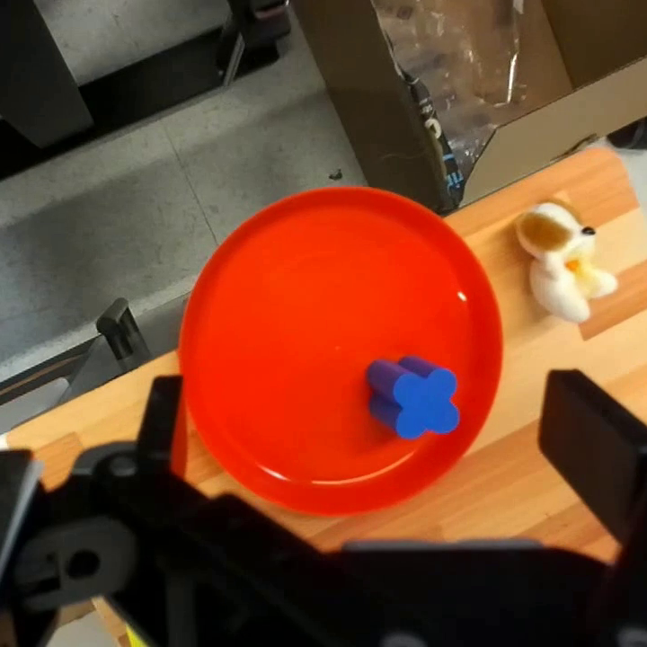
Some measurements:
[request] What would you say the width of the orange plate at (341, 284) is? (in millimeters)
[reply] 179 mm wide.
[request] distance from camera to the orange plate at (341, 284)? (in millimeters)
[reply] About 378 mm.
